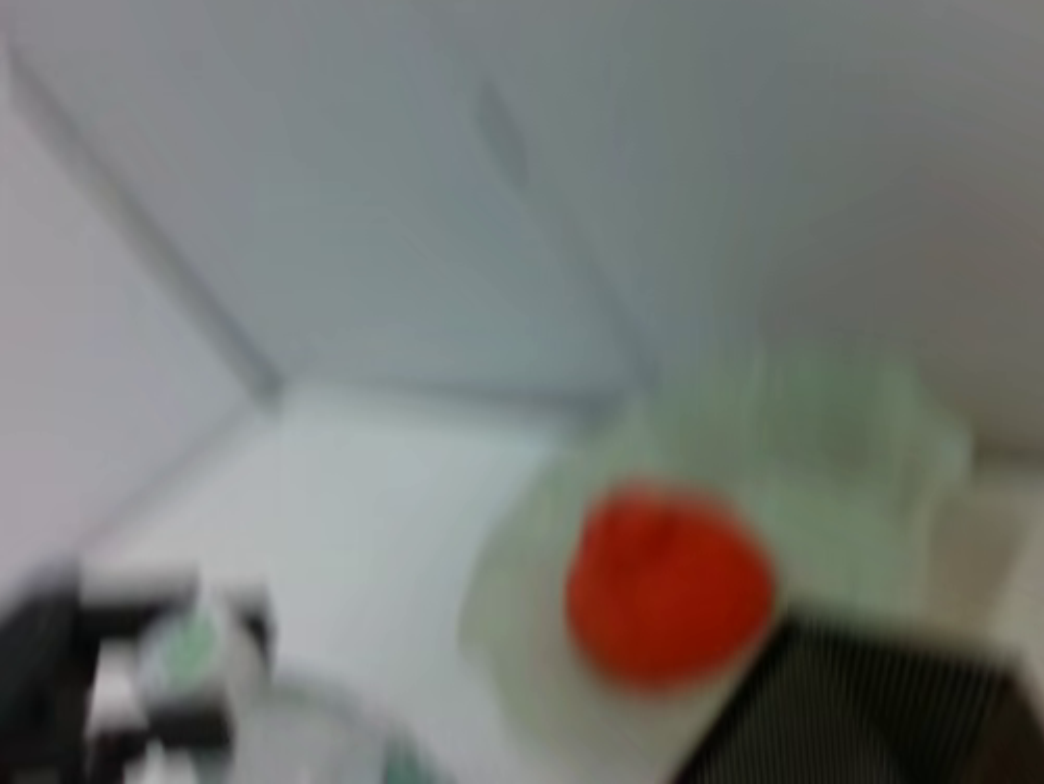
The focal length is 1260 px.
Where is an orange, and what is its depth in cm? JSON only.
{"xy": [665, 584], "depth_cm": 47.2}
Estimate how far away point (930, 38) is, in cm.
41.6
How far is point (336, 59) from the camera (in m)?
0.622
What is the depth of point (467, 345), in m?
0.743
